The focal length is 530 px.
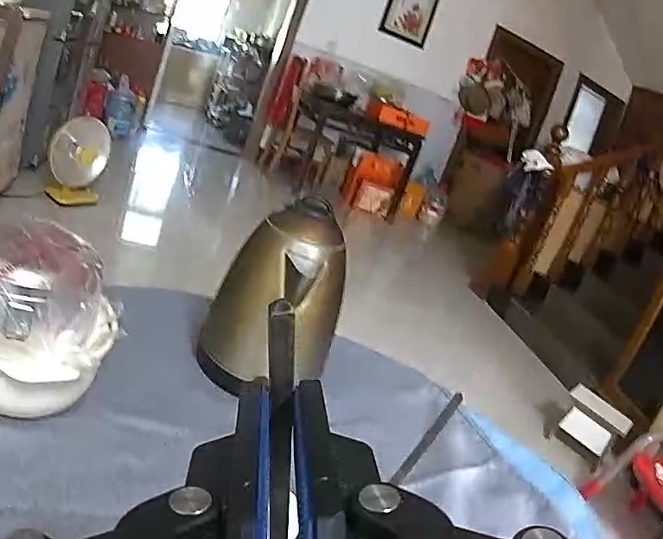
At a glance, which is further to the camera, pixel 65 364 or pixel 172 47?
pixel 172 47

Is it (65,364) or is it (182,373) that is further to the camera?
(182,373)

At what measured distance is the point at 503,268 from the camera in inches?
133.60

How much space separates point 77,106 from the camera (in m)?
3.403

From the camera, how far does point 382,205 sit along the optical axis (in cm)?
440.1

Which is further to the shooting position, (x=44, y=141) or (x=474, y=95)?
(x=474, y=95)

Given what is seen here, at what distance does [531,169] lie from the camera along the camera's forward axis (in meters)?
3.004

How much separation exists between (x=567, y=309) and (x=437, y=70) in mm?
2677

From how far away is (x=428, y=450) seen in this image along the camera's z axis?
610 mm

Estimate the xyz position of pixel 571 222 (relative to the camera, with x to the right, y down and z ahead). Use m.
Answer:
(1.571, -0.292, 3.201)

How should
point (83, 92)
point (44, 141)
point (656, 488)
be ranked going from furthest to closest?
point (83, 92) > point (44, 141) > point (656, 488)

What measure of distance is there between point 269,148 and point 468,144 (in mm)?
1932

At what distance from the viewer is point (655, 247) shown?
131.70 inches

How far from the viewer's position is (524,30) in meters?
4.611

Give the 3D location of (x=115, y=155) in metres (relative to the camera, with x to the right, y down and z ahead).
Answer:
(-1.487, -0.794, 3.405)

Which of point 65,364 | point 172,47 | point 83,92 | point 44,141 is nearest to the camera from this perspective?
point 65,364

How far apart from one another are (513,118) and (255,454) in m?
5.420

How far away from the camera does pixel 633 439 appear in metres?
1.848

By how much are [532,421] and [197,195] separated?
7.561 feet

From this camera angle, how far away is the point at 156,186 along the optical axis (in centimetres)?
311.2

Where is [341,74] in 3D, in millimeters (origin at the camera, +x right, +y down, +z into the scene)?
(108, -1699, 4443)

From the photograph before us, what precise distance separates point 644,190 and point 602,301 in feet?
3.170

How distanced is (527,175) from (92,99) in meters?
3.231
